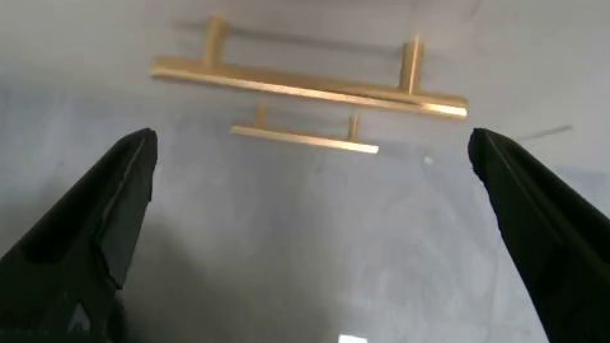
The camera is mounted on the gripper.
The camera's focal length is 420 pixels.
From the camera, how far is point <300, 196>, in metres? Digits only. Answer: 0.618
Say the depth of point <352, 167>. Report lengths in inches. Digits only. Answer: 24.5
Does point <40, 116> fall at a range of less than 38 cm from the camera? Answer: No.
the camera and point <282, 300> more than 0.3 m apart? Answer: Yes.
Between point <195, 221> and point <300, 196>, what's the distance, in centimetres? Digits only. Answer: 16.0
